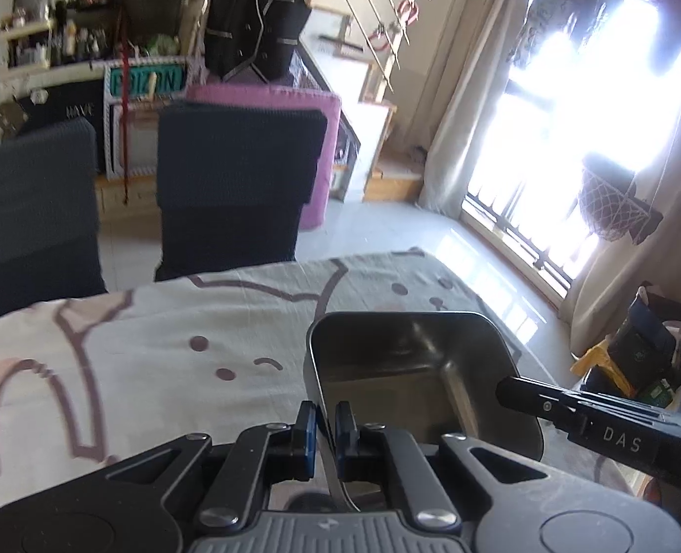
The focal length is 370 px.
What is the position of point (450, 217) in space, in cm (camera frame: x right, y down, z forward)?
(85.0, -47.1, 275.4)

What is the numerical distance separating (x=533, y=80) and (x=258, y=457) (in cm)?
285.9

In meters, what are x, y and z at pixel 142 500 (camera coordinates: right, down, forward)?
(-0.038, 0.042, 0.054)

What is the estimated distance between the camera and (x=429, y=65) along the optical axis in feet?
8.260

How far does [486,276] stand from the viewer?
2.225m

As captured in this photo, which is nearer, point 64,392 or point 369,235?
point 64,392

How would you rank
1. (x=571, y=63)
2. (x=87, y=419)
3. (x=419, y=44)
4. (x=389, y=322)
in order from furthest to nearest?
(x=419, y=44), (x=571, y=63), (x=87, y=419), (x=389, y=322)

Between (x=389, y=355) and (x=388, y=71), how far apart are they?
2.175 m

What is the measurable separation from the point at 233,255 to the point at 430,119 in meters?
2.344

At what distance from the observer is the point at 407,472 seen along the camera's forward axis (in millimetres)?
71

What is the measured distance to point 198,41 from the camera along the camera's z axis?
4.401 ft

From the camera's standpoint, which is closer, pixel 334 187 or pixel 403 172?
pixel 334 187

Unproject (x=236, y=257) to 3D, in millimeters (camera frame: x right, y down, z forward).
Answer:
(-280, -56, 979)

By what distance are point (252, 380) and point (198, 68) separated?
162.1 cm

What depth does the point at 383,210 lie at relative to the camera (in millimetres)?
2519

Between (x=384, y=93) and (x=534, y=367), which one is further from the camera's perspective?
(x=384, y=93)

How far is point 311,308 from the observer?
0.431 meters

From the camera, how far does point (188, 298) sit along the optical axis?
1.289ft

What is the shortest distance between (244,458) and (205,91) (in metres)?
1.642

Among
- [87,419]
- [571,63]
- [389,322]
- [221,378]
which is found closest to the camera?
[389,322]

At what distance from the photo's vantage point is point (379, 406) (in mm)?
202

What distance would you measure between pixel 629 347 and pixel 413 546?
1.912m

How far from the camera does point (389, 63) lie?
1924mm
